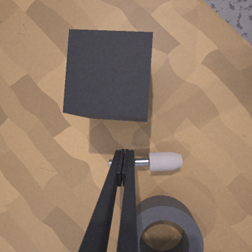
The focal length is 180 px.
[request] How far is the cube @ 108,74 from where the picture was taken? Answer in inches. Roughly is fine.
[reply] approx. 4 inches
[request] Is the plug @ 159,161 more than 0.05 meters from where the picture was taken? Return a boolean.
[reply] true
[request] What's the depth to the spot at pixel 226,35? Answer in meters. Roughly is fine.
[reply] approx. 0.13 meters
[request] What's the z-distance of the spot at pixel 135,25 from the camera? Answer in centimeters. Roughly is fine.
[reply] approx. 14 centimeters
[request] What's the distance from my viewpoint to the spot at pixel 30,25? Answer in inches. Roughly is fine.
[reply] approx. 6 inches
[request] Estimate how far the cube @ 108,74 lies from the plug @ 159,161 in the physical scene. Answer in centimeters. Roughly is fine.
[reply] approx. 7 centimeters
